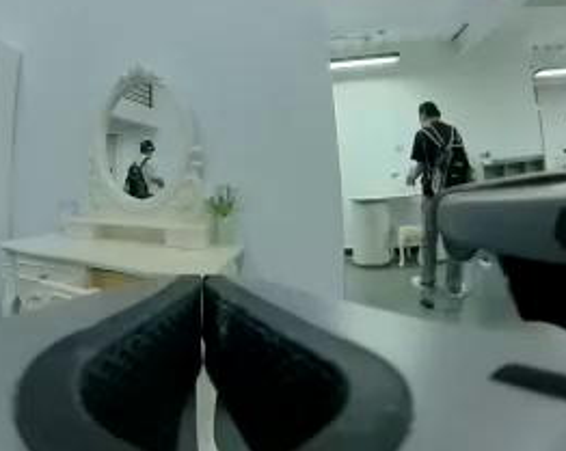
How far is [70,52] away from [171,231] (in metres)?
1.221

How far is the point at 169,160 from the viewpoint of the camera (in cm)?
142.4

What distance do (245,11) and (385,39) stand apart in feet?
9.558

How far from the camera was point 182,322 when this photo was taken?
10.2 centimetres

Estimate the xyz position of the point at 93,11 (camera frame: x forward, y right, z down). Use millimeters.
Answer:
(1325, -1037, -1162)

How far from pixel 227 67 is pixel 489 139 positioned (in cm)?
368.9

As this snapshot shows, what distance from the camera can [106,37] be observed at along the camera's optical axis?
1.345m

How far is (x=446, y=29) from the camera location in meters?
3.264

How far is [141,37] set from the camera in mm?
1325

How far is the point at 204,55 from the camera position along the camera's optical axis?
1316mm

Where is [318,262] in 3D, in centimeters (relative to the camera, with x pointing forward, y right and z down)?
(141.2, 14.5, 15.0)

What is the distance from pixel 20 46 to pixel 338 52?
3433 mm

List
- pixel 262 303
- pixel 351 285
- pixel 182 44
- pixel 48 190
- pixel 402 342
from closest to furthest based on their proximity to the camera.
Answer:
pixel 402 342 → pixel 262 303 → pixel 182 44 → pixel 48 190 → pixel 351 285

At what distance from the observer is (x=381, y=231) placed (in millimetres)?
3908

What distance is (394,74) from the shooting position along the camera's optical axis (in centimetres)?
373.8

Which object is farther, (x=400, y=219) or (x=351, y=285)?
(x=400, y=219)

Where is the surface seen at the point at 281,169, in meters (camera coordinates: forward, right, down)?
(1.369, 0.000, -0.230)

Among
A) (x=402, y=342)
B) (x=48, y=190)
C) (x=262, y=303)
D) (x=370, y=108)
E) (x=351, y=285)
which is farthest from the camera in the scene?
(x=370, y=108)

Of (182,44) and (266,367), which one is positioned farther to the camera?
(182,44)

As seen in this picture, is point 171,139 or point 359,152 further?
point 359,152

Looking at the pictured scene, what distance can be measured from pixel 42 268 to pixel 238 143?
0.967 meters

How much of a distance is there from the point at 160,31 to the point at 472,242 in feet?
5.388

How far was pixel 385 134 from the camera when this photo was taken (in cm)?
388.0
